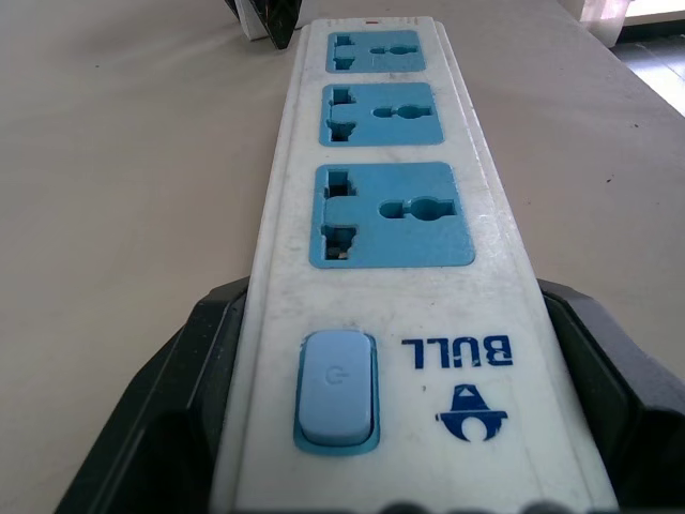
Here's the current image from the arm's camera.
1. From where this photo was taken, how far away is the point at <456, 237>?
about 0.083 meters
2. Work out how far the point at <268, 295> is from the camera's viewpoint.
about 0.077 meters
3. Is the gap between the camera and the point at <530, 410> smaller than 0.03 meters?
nope
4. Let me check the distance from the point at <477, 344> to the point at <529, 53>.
about 0.195 meters
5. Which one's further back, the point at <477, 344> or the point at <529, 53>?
the point at <529, 53>
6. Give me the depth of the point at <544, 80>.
about 0.191 meters
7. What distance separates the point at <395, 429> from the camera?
about 0.063 meters
